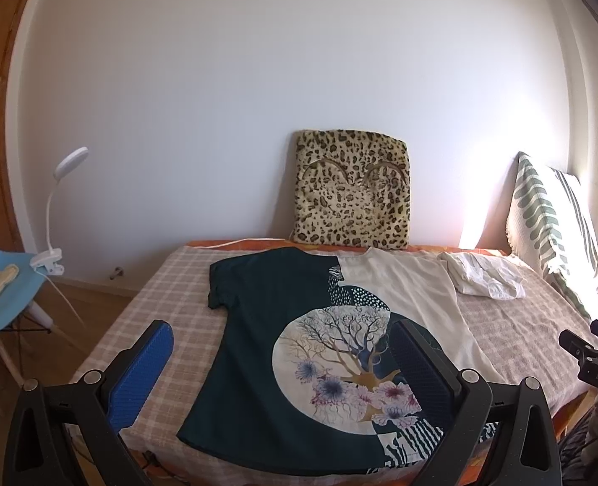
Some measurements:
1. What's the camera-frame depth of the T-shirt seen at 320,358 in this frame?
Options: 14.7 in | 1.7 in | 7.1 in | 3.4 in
14.7 in
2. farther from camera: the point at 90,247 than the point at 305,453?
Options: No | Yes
Yes
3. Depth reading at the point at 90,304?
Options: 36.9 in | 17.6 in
36.9 in
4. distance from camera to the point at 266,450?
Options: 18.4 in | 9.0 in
9.0 in
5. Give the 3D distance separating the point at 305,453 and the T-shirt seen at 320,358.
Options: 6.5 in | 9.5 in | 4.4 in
6.5 in
